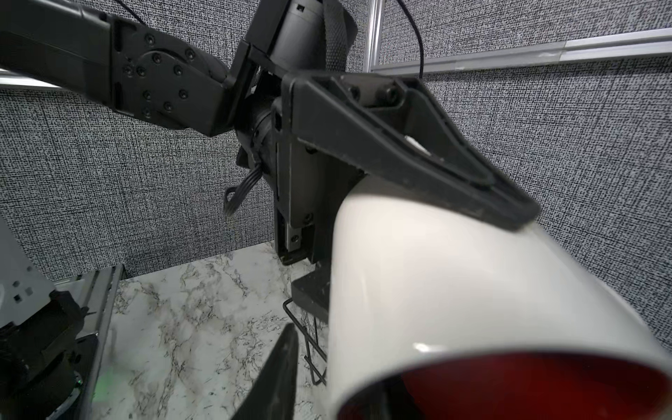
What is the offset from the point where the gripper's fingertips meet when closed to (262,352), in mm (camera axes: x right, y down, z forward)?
(-105, 186, 298)

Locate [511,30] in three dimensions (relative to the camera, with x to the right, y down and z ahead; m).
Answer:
(0.376, -0.323, 0.475)

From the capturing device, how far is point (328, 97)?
7.9 centimetres

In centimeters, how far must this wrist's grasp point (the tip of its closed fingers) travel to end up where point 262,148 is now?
11.2

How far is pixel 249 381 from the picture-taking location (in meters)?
0.351

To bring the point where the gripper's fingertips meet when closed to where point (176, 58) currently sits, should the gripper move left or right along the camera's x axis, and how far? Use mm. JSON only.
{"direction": "left", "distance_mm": 108}

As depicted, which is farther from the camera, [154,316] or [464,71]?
[464,71]

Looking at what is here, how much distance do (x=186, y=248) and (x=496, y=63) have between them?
85.1 cm

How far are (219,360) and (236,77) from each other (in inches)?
15.60

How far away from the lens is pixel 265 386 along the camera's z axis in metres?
0.063

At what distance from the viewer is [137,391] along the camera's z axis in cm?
33.1

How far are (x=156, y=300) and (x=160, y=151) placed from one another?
1.029 feet

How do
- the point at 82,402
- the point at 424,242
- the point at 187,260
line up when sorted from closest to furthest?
the point at 424,242 < the point at 82,402 < the point at 187,260

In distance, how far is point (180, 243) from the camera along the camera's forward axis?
0.641 meters

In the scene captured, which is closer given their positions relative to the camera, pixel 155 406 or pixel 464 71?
pixel 155 406

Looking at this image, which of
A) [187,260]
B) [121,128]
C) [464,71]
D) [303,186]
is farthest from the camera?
[187,260]

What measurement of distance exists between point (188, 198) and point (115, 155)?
168 millimetres

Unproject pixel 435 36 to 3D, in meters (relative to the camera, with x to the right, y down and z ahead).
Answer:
(0.283, -0.398, 0.604)

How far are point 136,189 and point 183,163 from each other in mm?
115

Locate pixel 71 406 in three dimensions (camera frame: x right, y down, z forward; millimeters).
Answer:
(-329, 250, 305)

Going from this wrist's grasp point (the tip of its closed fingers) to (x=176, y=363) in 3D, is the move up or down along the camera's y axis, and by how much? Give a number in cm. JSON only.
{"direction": "down", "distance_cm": 18.8}

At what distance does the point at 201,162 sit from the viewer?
612 millimetres

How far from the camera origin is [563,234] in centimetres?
46.2

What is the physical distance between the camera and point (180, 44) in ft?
0.571

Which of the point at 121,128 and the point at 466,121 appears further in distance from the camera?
the point at 466,121

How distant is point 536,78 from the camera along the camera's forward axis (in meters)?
0.456

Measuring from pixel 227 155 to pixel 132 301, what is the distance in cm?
36.9
